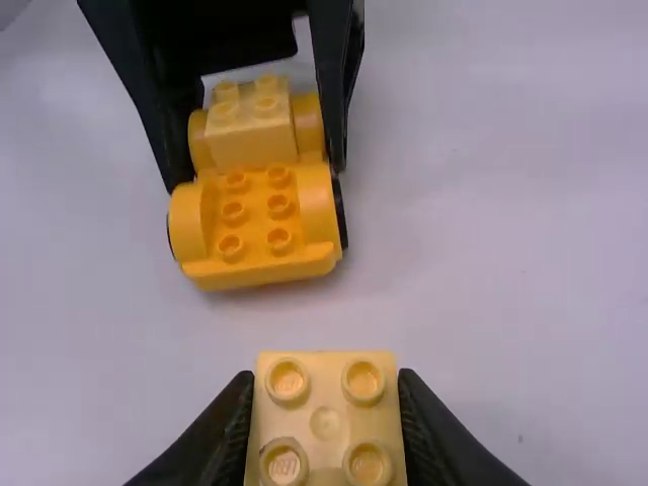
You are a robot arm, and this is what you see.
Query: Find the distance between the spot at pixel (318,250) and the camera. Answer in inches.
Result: 5.2
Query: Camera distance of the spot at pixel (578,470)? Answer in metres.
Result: 0.103
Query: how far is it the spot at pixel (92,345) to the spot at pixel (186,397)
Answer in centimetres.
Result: 4.5
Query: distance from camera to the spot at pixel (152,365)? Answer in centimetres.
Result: 13.7
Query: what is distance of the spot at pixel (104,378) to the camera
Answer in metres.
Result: 0.136
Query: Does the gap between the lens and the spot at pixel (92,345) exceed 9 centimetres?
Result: Yes.
